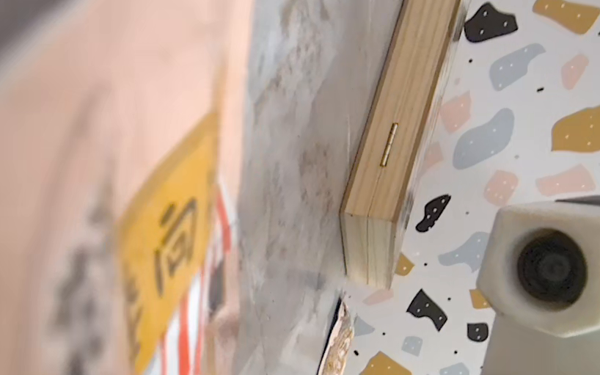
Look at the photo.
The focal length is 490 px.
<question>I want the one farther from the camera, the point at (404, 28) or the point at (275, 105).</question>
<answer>the point at (404, 28)</answer>
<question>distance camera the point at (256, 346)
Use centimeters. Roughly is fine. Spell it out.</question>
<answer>seventeen centimetres</answer>
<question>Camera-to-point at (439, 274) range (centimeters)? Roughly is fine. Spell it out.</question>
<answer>fifty-nine centimetres</answer>
